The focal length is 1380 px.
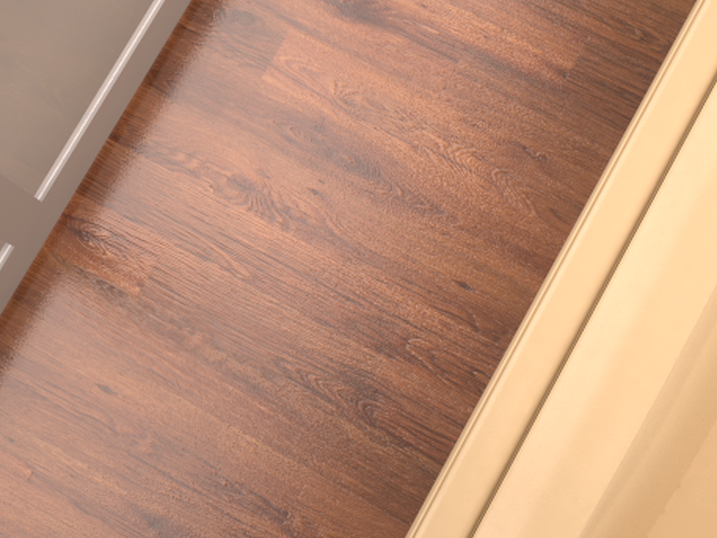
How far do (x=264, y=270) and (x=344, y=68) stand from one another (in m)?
0.44

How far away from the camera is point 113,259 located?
2760mm

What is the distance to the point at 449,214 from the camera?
267cm

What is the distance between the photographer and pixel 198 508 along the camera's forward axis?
2631 millimetres

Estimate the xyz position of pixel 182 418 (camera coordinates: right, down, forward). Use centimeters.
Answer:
(-33, 28, 267)

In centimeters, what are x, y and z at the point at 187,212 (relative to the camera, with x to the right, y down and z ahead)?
(-33, -11, 276)

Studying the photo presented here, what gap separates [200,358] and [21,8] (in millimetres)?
747

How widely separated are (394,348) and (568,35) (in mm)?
708

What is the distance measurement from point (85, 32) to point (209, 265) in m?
0.50

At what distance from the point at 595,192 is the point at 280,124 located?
106 cm

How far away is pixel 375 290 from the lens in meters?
2.67

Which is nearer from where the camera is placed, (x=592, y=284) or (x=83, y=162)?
(x=592, y=284)

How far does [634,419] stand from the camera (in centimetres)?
172

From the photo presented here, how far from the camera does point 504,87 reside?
2.71 m

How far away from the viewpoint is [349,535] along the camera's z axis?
2576mm

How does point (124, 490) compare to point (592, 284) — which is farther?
point (124, 490)

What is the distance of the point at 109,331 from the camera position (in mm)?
2730

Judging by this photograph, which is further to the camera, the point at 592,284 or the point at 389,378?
the point at 389,378

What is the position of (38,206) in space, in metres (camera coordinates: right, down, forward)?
(-0.60, -0.12, 2.67)

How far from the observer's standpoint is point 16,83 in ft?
7.91

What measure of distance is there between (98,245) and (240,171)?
0.31 meters
